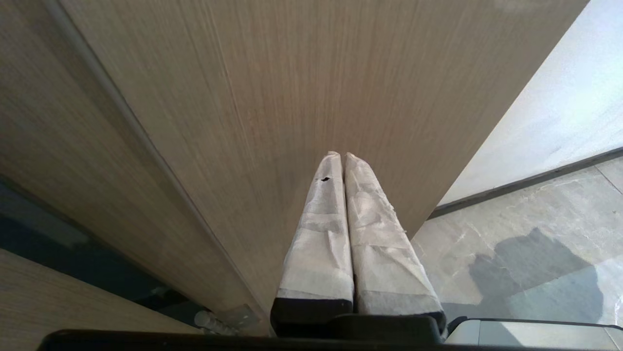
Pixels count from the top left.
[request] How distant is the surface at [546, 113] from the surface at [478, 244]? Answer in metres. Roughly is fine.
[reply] 0.37
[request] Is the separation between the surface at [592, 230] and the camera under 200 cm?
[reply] Yes
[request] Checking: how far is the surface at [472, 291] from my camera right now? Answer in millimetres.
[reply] 760
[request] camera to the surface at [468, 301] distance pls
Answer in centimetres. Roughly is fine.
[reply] 75
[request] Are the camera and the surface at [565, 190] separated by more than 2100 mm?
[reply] No
